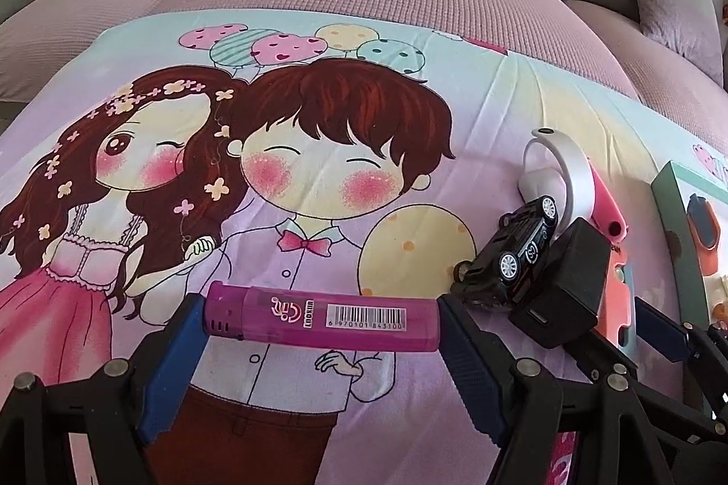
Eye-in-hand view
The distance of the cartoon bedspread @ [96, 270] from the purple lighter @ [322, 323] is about 12.9cm.
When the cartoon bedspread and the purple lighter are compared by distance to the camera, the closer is the purple lighter.
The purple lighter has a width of 1.8cm.
